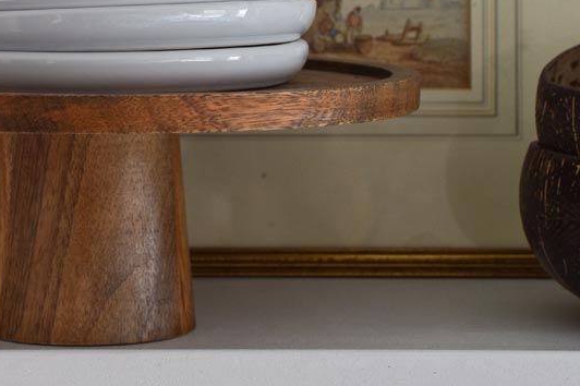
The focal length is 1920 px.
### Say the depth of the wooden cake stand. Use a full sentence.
The wooden cake stand appears at a camera distance of 36.1 inches.

